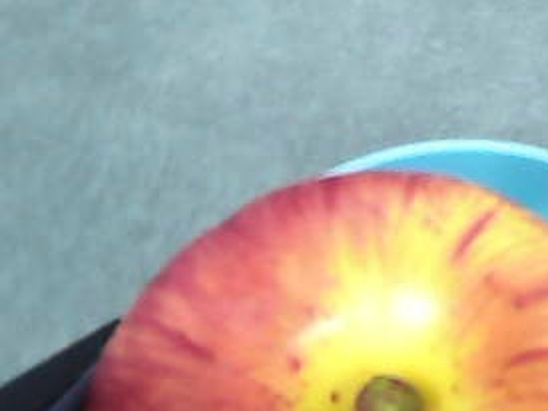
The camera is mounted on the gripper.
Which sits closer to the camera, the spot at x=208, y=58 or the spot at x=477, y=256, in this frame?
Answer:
The spot at x=477, y=256
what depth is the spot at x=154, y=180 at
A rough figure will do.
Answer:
27 cm
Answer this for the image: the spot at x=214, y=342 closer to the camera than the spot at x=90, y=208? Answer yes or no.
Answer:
Yes
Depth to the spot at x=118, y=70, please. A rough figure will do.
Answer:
29 cm
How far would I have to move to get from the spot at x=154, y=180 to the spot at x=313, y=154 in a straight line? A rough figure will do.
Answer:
5 cm
